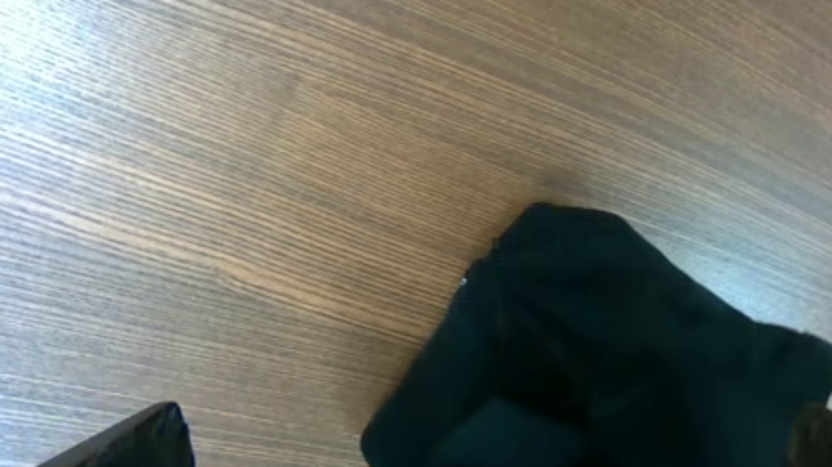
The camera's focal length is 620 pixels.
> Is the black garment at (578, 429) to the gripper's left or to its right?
Right, that's it.
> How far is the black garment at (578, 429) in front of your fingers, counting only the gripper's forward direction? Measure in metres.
Close to 0.179 metres.
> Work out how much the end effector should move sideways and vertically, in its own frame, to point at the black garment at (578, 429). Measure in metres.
Move 0.047 metres to the right and 0.180 metres down.
